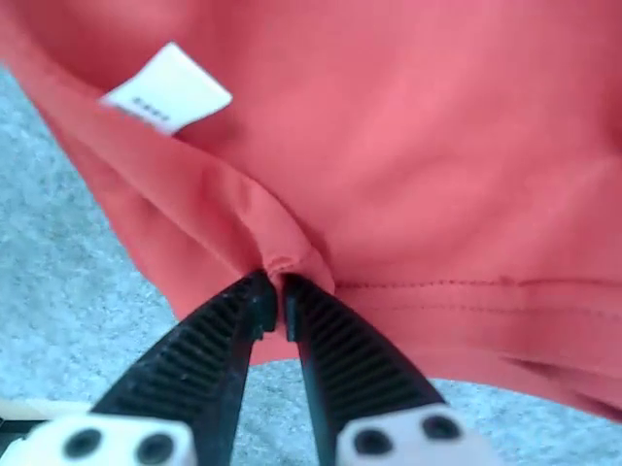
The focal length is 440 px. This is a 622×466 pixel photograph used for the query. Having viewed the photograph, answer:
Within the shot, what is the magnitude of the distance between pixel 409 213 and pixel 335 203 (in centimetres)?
2.0

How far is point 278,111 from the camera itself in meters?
0.109

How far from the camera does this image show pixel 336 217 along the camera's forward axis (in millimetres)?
123

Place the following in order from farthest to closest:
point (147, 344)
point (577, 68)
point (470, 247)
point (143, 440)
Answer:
point (147, 344)
point (470, 247)
point (577, 68)
point (143, 440)

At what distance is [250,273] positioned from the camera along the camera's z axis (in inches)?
5.20

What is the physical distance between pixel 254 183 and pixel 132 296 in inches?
2.56

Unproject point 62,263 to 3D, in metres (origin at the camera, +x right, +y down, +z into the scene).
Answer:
(-0.080, 0.012, 0.146)

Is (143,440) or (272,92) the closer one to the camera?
(143,440)

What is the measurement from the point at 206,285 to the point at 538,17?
0.115 m

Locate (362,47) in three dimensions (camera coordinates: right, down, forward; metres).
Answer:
(0.013, -0.040, 0.099)

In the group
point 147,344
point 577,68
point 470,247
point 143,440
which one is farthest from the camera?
point 147,344

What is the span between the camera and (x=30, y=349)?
17.0 centimetres

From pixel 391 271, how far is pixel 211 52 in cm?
7.7

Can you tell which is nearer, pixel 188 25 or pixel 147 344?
pixel 188 25

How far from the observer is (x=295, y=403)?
0.175m

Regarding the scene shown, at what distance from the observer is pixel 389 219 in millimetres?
120

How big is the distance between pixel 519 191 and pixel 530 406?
9.5cm

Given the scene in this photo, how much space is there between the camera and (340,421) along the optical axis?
80 mm

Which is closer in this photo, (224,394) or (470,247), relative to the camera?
(224,394)

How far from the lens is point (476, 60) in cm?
9.8

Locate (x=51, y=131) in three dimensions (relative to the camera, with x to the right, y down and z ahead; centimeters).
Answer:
(-6.9, -2.6, 12.1)

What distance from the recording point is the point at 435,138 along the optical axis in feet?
0.356
